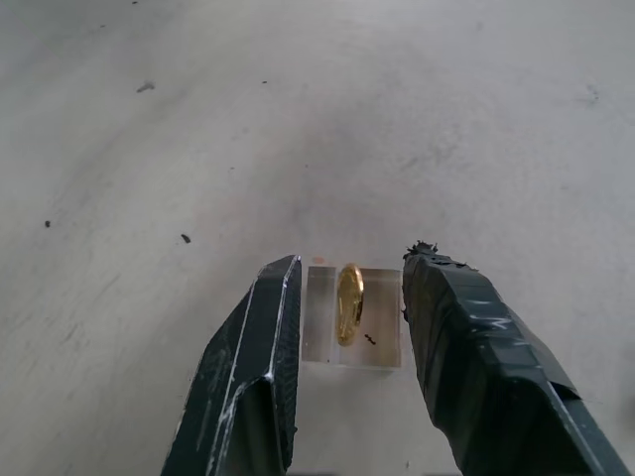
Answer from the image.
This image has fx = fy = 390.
1. What depth would a depth sensor at the camera report for pixel 133,255?
It's roughly 0.146 metres from the lens.
2. I want to know how far pixel 116,163 is from pixel 177,208.
Estimated: 0.037 metres.
3. Between pixel 308,208 and pixel 297,326, what's closest to the camera?
That would be pixel 297,326.
4. From where this photo was taken, how far away is pixel 373,129?
It's 0.159 metres away.
5. depth of pixel 116,163
I'd say 0.163 metres.
